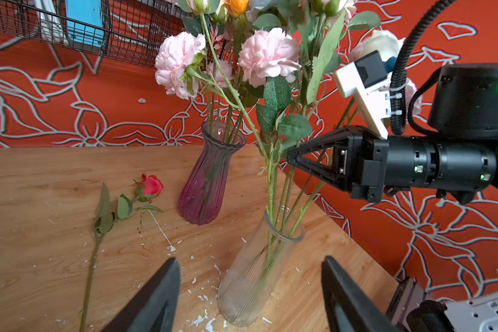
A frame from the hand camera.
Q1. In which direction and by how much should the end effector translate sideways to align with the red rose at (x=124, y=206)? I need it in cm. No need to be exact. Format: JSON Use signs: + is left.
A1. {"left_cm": 25}

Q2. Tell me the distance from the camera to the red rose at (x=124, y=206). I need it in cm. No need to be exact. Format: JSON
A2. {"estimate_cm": 42}

